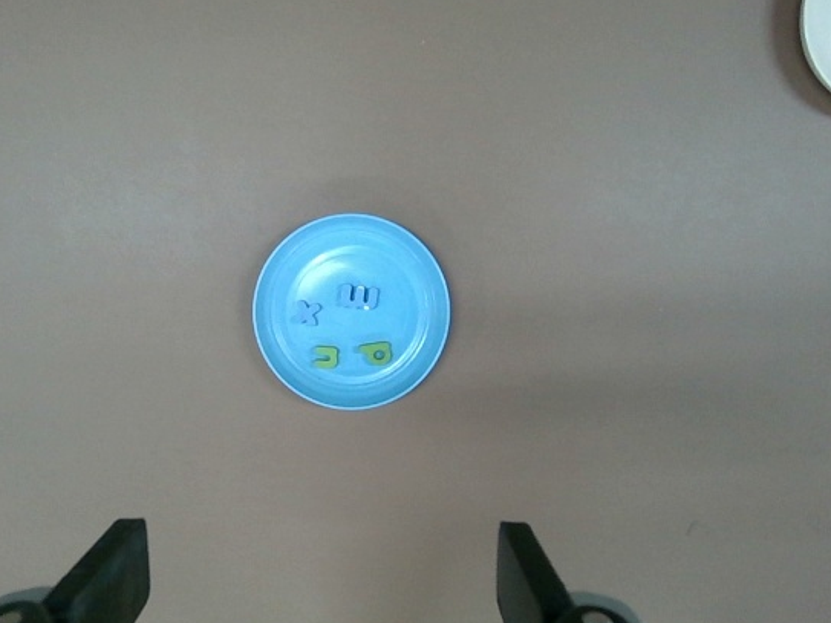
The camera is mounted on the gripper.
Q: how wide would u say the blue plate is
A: About 199 millimetres
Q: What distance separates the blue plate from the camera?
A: About 616 millimetres
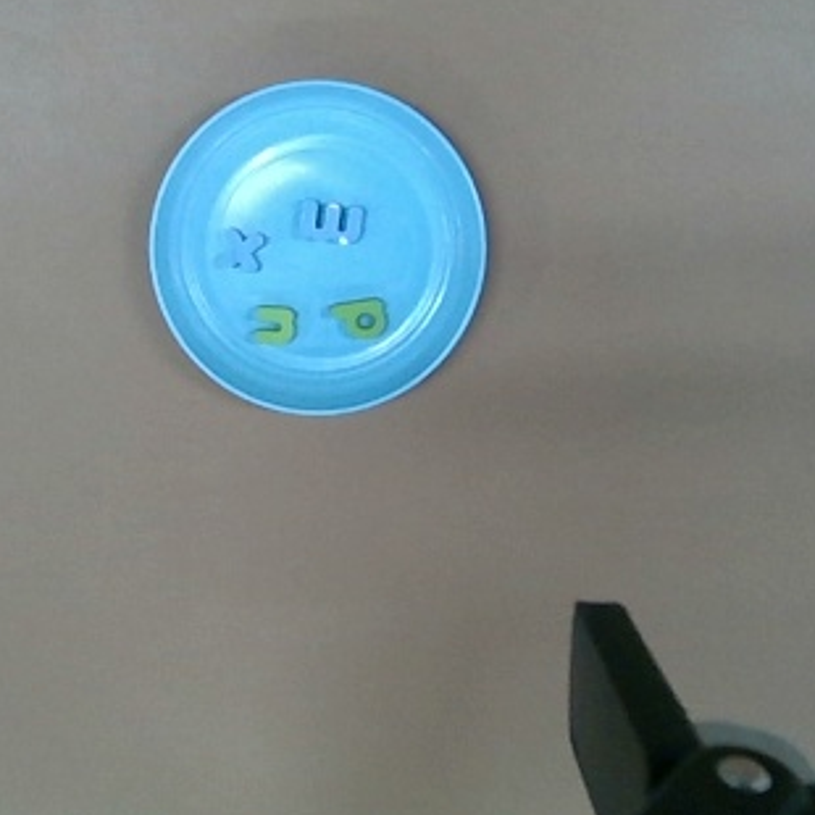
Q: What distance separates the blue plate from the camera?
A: About 620 millimetres
